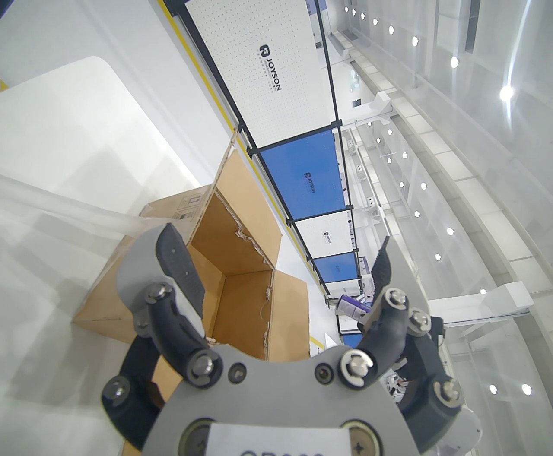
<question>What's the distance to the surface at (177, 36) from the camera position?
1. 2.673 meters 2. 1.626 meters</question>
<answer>2.</answer>
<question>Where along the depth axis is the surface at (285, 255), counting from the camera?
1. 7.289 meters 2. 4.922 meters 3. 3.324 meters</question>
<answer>3.</answer>
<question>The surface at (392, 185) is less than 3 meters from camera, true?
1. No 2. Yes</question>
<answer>1.</answer>
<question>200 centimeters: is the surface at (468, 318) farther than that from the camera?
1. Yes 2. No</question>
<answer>1.</answer>
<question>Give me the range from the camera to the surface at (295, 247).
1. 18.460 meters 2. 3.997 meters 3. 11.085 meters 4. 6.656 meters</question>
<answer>2.</answer>
